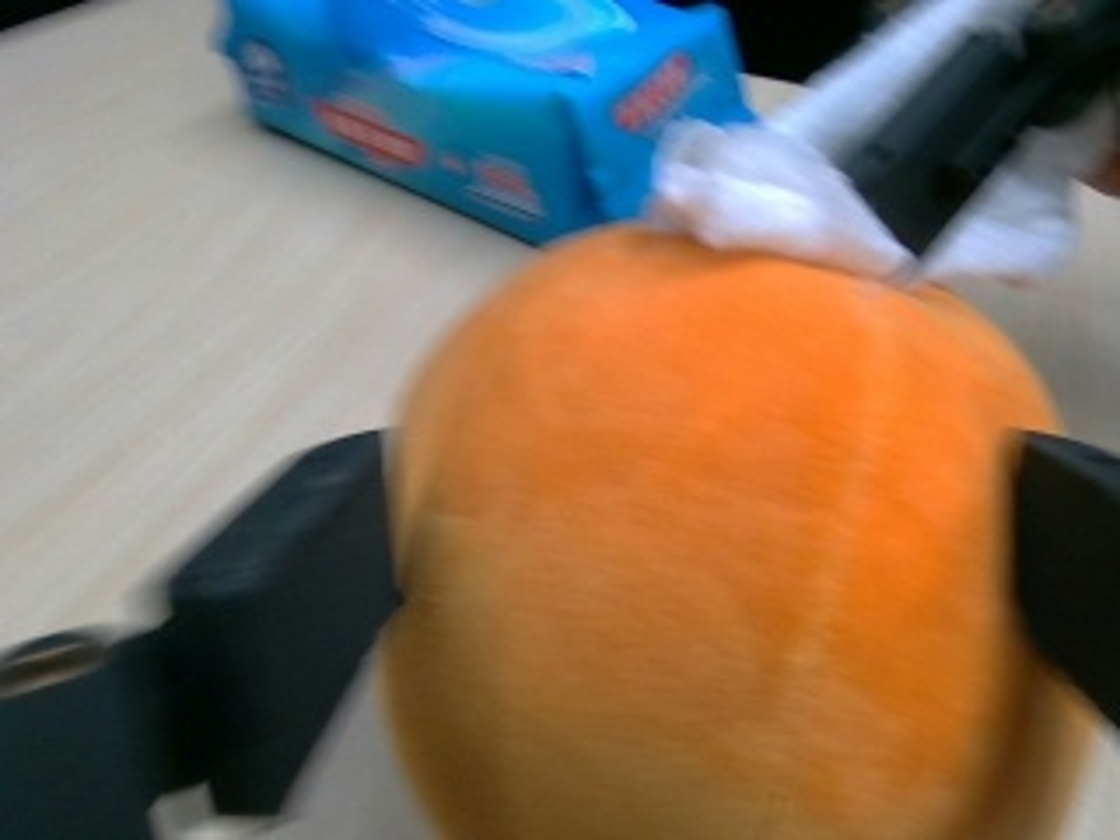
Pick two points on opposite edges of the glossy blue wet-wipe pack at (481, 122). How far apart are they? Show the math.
Physical span: about 21.2 cm
Edges: (260, 122), (743, 122)
Span in pixels = 743 - 260 = 483 px
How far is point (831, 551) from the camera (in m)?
0.093
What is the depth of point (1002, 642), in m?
0.086
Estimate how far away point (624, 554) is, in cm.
8.2
